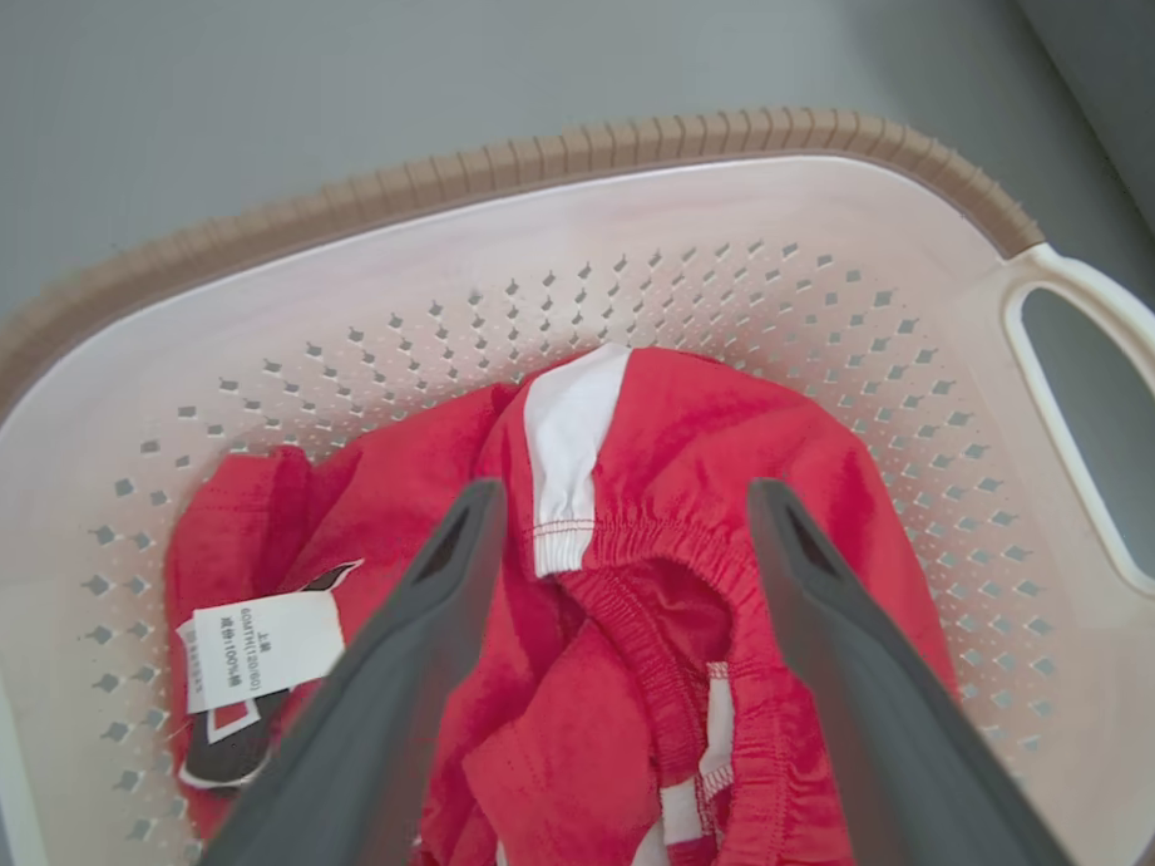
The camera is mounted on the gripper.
Prompt: Where would the white tag be in the camera's coordinate system (x right, y down, z forward)? Give x, y, z in centimetres.
Response: (-10.1, 5.1, 16.4)

